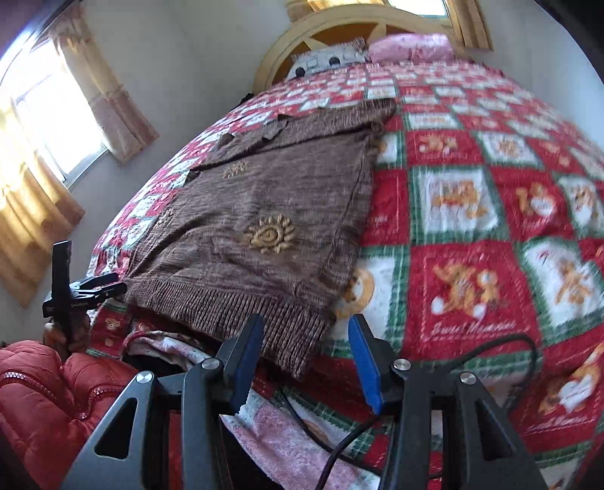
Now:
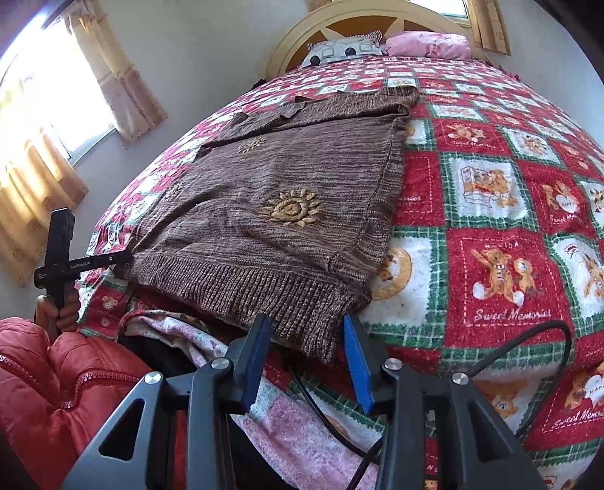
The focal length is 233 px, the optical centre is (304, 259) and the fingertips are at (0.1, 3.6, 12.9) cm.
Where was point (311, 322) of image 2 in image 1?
[283, 339]
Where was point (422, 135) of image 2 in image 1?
[394, 151]
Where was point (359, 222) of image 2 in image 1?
[328, 246]
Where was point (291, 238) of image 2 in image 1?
[266, 266]
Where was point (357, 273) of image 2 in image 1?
[318, 299]
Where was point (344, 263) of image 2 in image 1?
[308, 290]
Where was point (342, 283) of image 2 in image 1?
[310, 305]
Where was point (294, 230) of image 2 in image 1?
[269, 258]
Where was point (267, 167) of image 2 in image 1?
[248, 194]
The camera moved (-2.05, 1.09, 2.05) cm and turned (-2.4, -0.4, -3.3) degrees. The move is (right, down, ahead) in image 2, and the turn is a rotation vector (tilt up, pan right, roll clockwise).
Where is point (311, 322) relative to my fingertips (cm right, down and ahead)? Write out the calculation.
In image 1: (283, 339)
Lens distortion: small
Without the rotation = (283, 339) rotated by (2.4, 0.4, 3.3) degrees = (281, 327)
Shift in x = 281 − 311 = -30 px
Pixels from centre = 281 − 304 = -23 px
Depth = (focal length × move right − pixels from centre × move ahead) / shift = (233 × (-2.05) − (-23) × 2.05) / (-30) = (-477.65 − (-47.15)) / (-30) = -430.5 / (-30) = 14.3 cm
Right of the camera = (x − centre x) × depth / focal length = (311 − 304) × 14.3 / 233 = 0.4 cm
Down from the camera = (y − centre y) × depth / focal length = (322 − 259) × 14.3 / 233 = 3.9 cm
Offset = (right, down, depth) − fingertips = (0.4, 3.9, 14.3) − (0.1, 3.6, 12.9) = (0.3, 0.3, 1.4) cm
Between the fingers? maybe
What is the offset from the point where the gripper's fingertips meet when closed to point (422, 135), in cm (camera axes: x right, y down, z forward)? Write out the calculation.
In image 1: (394, 151)
Lens distortion: too large to triangulate
Depth ≈ 21.8 cm
Right of the camera ≈ 13.8 cm
Down from the camera ≈ -14.5 cm
Offset = (right, down, depth) − fingertips = (13.8, -14.5, 21.8) − (0.1, 3.6, 12.9) = (13.7, -18.1, 8.9) cm
Between the fingers? no
